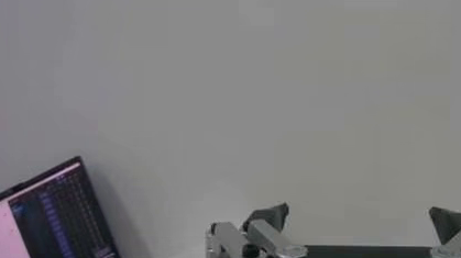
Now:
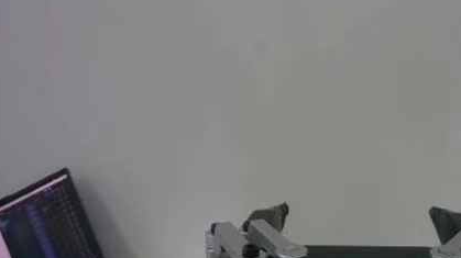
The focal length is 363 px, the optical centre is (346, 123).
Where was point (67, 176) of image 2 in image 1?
[80, 164]
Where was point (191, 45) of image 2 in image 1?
[206, 34]
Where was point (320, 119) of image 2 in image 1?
[334, 110]
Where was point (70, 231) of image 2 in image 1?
[83, 218]
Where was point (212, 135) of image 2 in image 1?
[225, 125]
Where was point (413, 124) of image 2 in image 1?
[428, 117]
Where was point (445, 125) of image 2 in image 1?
[460, 118]
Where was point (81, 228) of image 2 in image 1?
[94, 216]
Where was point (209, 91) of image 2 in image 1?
[223, 81]
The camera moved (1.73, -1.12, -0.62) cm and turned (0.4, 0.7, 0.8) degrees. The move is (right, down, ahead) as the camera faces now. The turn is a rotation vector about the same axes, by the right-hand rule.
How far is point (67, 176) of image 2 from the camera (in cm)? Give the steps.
In image 1: (80, 164)
Lens distortion: small
Corrected for the turn = (80, 164) rotated by (-0.4, -0.7, -0.8) degrees = (74, 171)
Parallax in x = 74 − 67 = 7 px, too small to triangulate
Depth by eye ≈ 67.5 cm
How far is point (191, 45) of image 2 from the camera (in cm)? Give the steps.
In image 1: (206, 34)
Lens distortion: small
Corrected for the turn = (206, 34) rotated by (-0.4, -0.7, -0.8) degrees = (200, 38)
Parallax in x = 200 − 191 = 9 px, too small to triangulate
Depth by eye ≈ 65.7 cm
